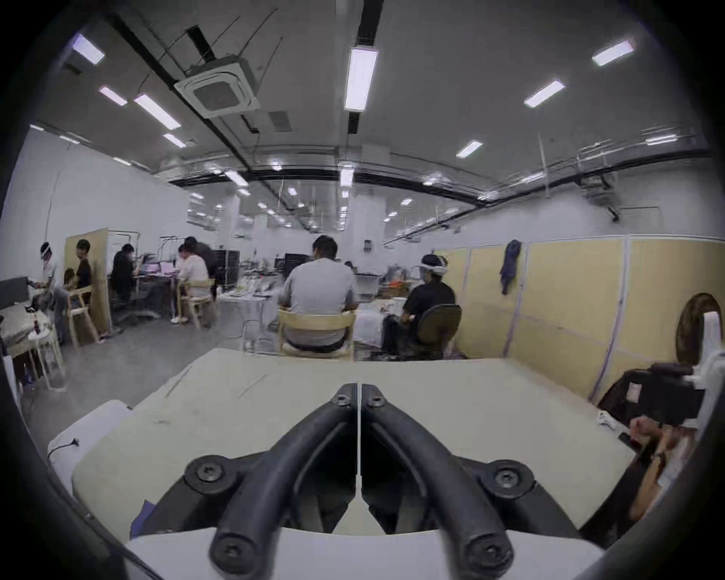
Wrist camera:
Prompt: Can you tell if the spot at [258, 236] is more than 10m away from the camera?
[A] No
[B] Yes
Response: A

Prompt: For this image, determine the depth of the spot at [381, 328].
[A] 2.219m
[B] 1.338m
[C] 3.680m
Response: A

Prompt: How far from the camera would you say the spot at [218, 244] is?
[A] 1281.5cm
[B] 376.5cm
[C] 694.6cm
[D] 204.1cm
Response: C

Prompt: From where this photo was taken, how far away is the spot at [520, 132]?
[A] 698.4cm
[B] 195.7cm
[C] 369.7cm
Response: C

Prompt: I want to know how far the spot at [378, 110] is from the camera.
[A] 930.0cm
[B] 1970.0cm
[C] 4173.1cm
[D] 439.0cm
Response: D

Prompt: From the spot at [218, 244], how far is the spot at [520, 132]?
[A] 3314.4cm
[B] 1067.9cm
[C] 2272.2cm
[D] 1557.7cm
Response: B

